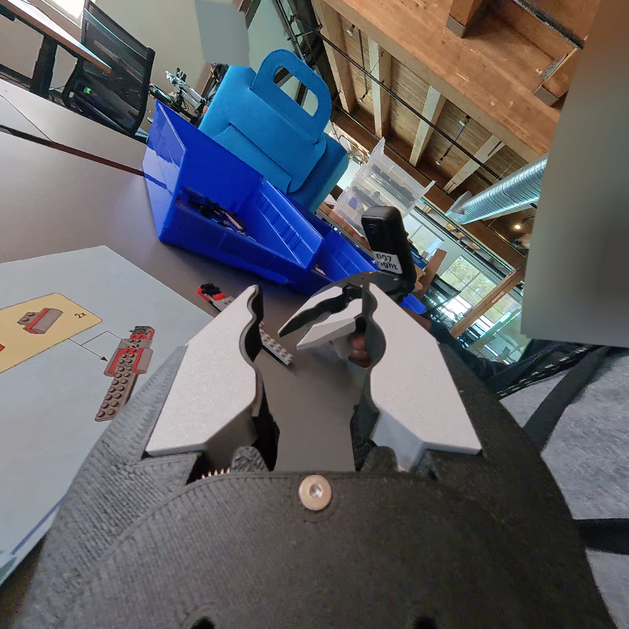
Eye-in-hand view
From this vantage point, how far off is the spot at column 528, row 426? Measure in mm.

251 millimetres

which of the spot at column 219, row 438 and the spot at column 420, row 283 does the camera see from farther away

the spot at column 420, row 283

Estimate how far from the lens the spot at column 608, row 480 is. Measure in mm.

183 millimetres

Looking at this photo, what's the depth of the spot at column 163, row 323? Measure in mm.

208 millimetres

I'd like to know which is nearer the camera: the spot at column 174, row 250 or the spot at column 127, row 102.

the spot at column 174, row 250

